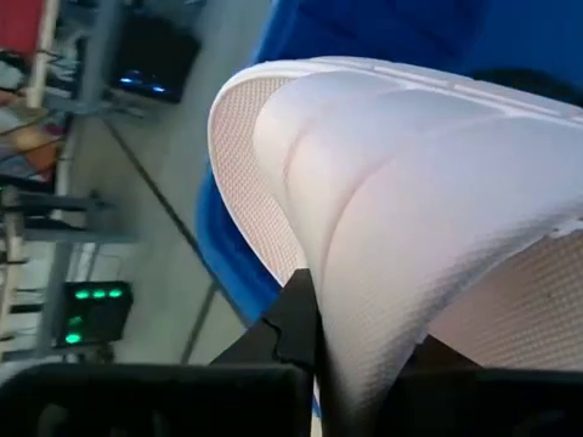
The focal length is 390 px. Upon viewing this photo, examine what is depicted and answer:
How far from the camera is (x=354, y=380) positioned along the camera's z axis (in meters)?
0.068

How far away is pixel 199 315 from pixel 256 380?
2.464 meters

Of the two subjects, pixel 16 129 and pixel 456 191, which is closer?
pixel 456 191

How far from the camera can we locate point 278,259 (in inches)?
6.24

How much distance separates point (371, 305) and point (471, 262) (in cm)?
1.9

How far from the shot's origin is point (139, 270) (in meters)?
3.078

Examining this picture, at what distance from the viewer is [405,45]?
32.5 cm

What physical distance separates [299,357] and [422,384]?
2.0 centimetres

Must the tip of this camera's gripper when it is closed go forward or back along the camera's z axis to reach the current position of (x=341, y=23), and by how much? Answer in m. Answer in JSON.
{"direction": "forward", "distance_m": 0.174}

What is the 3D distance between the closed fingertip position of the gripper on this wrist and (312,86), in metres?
0.059

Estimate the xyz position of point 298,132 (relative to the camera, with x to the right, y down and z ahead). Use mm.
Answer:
(2, -24, 109)

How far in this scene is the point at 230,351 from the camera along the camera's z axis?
0.063m

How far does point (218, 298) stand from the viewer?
224.5 centimetres

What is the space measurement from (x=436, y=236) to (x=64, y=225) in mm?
3438

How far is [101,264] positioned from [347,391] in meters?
3.632

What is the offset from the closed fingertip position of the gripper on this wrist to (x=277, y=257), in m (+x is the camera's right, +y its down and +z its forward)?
(-0.013, -0.004, 0.049)

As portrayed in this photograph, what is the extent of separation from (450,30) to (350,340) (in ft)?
1.156

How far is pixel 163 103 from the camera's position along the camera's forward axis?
295.8 centimetres

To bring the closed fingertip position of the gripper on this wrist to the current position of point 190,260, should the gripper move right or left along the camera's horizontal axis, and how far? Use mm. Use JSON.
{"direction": "left", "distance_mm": 656}

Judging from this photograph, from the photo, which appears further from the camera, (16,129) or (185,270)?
(16,129)

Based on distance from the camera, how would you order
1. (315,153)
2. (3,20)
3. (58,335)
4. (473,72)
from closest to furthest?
(315,153)
(473,72)
(3,20)
(58,335)

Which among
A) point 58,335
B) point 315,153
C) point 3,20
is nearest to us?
point 315,153

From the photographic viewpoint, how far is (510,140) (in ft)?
0.249

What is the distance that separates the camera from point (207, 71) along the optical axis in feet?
8.249

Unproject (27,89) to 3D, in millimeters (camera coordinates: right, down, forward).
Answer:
(-1679, -820, 2442)

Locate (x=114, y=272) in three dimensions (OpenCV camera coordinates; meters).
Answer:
(-1.547, 0.474, 3.385)

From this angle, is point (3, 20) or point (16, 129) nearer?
point (3, 20)
